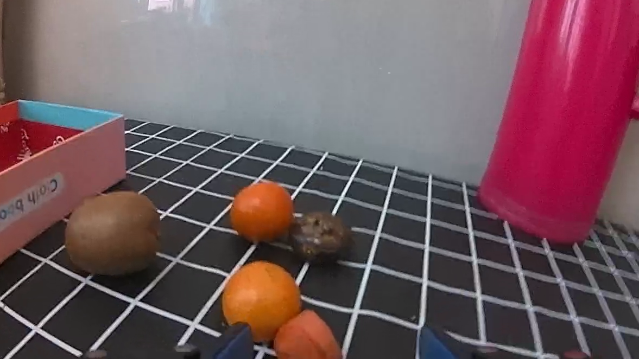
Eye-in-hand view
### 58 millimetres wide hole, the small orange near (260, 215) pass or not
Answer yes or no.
Yes.

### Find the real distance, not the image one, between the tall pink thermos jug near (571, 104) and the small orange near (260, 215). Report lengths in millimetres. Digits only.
288

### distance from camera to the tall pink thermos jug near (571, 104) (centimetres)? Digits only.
31.2

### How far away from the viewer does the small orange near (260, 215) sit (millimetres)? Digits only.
259

